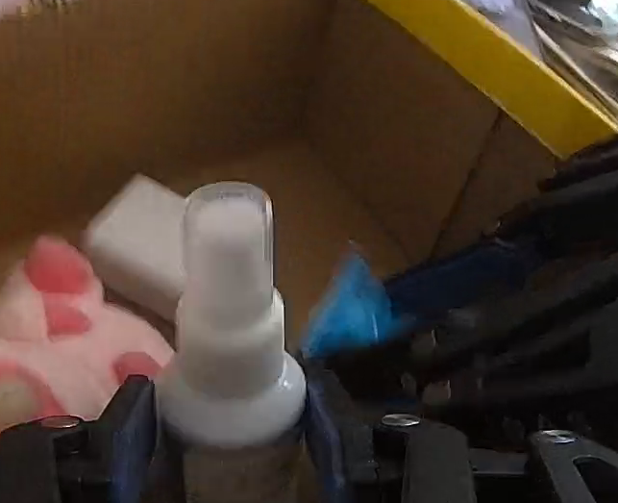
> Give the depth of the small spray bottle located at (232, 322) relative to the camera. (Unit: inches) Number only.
4.5
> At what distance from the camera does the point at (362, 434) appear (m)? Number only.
0.110
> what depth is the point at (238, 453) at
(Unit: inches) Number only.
4.8
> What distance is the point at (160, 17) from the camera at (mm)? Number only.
248
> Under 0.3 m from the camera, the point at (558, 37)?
no
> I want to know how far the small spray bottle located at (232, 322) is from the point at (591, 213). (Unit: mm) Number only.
129
